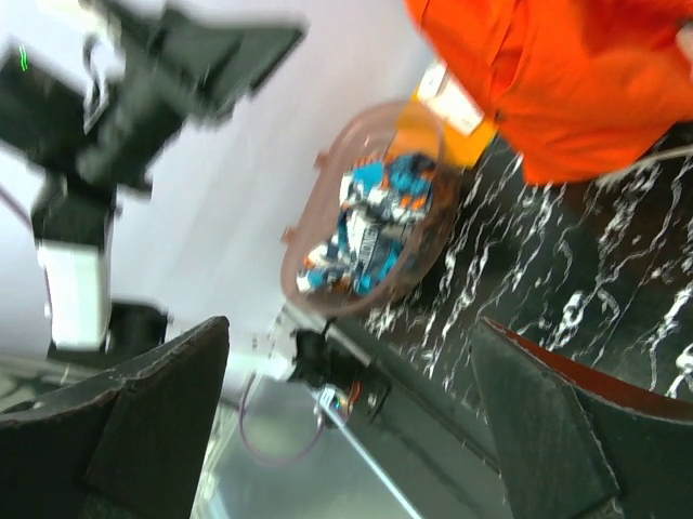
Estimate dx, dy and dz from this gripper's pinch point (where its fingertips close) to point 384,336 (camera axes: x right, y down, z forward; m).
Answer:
(0.062, 0.109, 0.602)

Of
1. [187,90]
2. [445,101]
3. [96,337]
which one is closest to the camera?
[187,90]

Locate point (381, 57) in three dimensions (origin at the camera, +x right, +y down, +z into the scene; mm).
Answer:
(69, -460, 940)

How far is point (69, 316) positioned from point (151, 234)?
36.8cm

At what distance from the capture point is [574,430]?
7.9 cm

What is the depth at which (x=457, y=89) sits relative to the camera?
2.623ft

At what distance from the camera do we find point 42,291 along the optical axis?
73.5cm

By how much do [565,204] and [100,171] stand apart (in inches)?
22.18

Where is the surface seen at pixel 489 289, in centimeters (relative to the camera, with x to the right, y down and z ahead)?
(20.7, 3.7, 63.0)

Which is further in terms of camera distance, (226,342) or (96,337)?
(96,337)

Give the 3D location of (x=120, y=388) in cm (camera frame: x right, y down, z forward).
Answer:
(-4.4, 2.4, 8.1)

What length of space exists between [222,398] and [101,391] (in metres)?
0.99

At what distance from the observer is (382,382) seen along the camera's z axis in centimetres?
70.6

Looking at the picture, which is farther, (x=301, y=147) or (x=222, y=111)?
(x=301, y=147)

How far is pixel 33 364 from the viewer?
75.5 centimetres

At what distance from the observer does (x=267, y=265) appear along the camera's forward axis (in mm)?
956

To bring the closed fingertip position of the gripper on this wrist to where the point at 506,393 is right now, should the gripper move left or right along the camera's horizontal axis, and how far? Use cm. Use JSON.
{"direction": "right", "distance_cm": 4.3}

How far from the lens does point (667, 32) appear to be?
0.36 metres

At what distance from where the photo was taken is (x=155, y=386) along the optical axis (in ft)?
0.31

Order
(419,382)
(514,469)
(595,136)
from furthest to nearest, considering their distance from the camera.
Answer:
(419,382)
(595,136)
(514,469)

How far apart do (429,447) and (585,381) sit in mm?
578

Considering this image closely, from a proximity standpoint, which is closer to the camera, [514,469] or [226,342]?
[514,469]

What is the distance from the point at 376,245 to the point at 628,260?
0.34 meters

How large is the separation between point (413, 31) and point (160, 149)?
0.80 metres

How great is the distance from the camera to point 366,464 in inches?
26.68

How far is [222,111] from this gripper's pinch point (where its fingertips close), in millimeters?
212

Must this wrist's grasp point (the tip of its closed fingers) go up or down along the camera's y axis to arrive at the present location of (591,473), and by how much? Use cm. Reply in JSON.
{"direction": "down", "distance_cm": 1.7}
